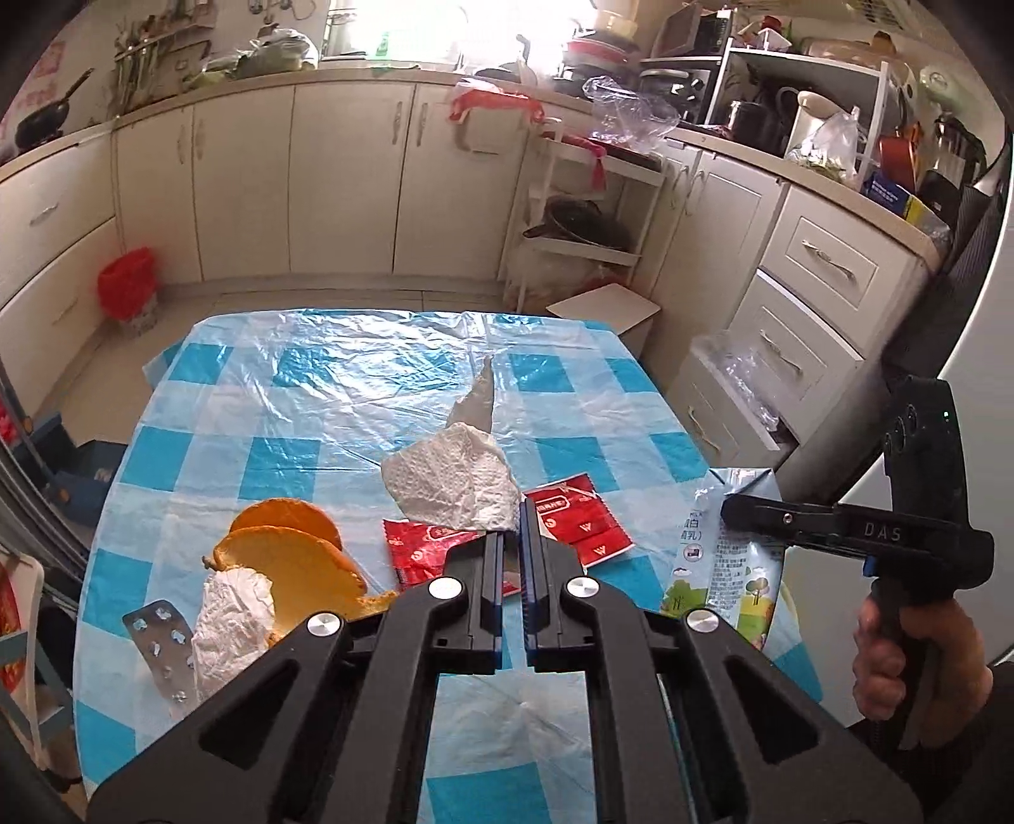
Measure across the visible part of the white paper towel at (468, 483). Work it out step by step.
Actual size ≈ 3.9 cm
Opposite edges: (405, 516), (506, 464)
Apparent size = √((506 − 405)² + (516 − 464)²) = 114 px
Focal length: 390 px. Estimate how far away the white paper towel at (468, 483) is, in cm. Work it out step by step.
Distance from the camera = focal length × actual size ÷ apparent size = 390 × 3.9 ÷ 114 = 13.3 cm
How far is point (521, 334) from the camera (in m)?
0.418
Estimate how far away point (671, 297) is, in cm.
100.4
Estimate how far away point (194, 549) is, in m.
0.175
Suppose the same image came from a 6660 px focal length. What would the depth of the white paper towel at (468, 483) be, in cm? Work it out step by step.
Distance from the camera = focal length × actual size ÷ apparent size = 6660 × 3.9 ÷ 114 = 227.8 cm
